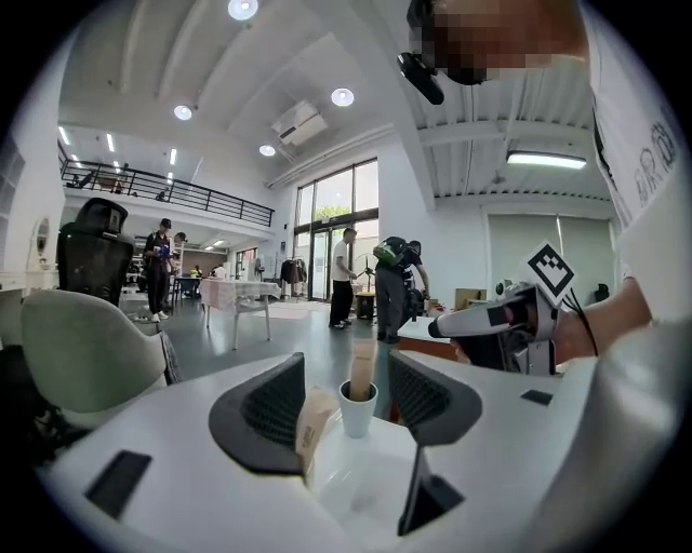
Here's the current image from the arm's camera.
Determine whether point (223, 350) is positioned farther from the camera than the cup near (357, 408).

yes

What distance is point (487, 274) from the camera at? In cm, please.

256.0 centimetres

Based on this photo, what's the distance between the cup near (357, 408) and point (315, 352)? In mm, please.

1595 millimetres

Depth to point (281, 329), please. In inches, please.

92.6 inches

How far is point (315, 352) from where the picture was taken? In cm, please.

168.9 centimetres

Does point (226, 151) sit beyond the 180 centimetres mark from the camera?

yes

